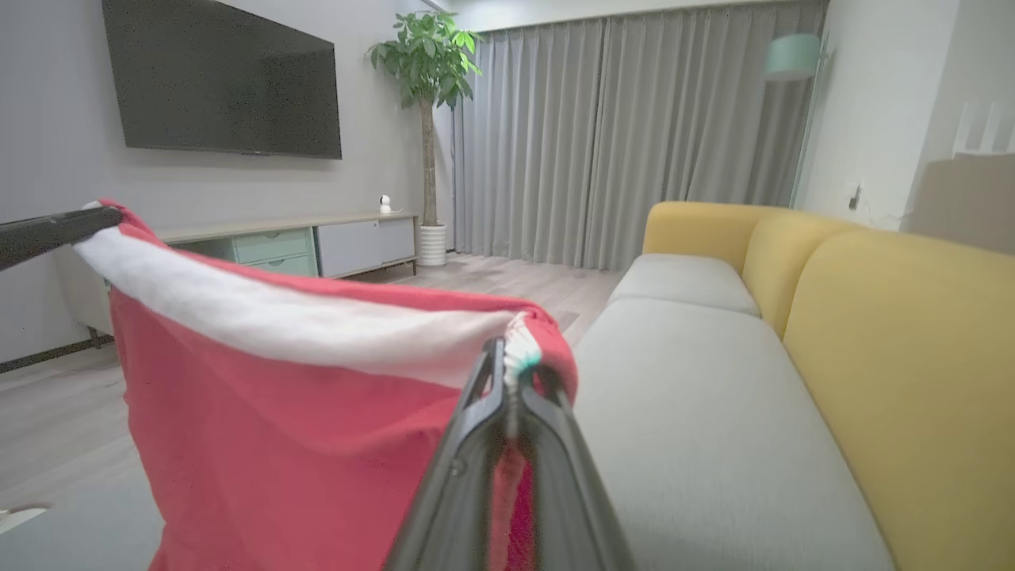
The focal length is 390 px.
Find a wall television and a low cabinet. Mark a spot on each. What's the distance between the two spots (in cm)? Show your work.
Wall television: at (221, 78), depth ≈ 190.8 cm
Low cabinet: at (316, 245), depth ≈ 231.4 cm
Difference across the image ≈ 83.7 cm
Depth difference = 231.4 - 190.8 = 40.6 cm
Distance = sqrt(difference across the image^2 + depth difference^2) = sqrt(83.7^2 + 40.6^2) = 93.0 cm
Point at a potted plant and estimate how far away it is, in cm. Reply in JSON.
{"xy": [429, 63], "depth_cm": 299.1}
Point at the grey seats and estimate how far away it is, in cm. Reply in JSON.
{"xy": [698, 396], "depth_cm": 76.5}
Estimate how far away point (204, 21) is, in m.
1.78
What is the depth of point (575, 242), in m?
3.75
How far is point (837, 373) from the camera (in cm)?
81.4
